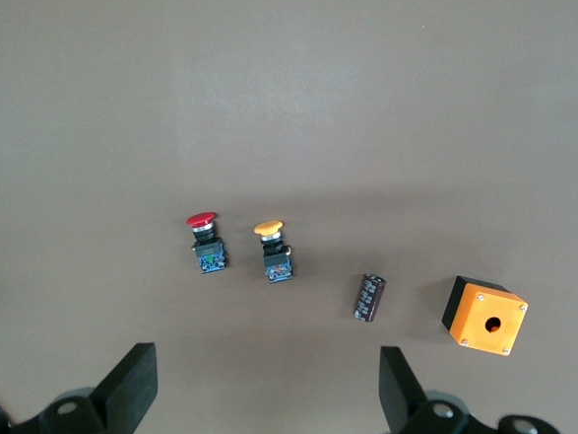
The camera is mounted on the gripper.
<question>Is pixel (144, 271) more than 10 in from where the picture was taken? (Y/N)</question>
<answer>Y.</answer>
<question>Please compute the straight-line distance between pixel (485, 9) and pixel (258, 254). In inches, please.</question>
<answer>I get 17.2 in.</answer>
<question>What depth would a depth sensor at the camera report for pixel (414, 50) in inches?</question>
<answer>Depth: 19.1 in.</answer>
